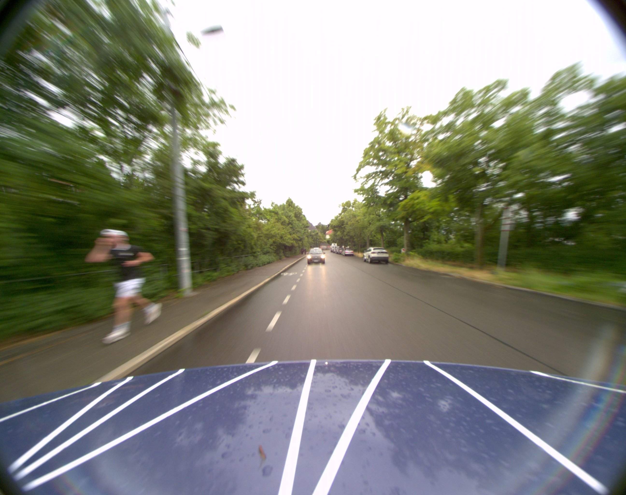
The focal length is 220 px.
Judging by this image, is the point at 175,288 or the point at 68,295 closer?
the point at 68,295

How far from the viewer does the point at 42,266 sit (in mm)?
4141

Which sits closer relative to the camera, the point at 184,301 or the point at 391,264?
the point at 184,301

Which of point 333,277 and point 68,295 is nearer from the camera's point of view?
point 68,295

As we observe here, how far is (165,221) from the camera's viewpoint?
7735mm

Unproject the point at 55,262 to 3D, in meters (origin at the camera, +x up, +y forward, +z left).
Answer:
(-0.25, 4.45, 5.24)

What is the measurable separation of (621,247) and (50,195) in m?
17.5

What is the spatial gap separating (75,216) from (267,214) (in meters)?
25.0

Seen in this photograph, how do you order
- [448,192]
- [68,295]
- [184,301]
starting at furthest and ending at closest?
[448,192] > [184,301] > [68,295]

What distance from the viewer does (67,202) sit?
161 inches

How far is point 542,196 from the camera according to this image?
7.72 meters

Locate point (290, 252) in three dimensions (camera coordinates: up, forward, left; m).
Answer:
(-0.34, 33.28, 3.62)

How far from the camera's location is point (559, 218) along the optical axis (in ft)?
33.2

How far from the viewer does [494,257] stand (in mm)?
14329

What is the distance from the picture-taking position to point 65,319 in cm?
422

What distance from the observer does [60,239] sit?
4224 millimetres

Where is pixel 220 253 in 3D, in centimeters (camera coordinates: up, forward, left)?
(-17, 1221, 521)

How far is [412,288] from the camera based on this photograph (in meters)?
8.66

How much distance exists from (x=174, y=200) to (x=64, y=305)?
3367 millimetres

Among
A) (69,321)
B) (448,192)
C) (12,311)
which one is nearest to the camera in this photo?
(12,311)

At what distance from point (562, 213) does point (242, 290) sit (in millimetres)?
14857

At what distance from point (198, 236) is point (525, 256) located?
16105 mm

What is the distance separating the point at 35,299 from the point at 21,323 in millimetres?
970
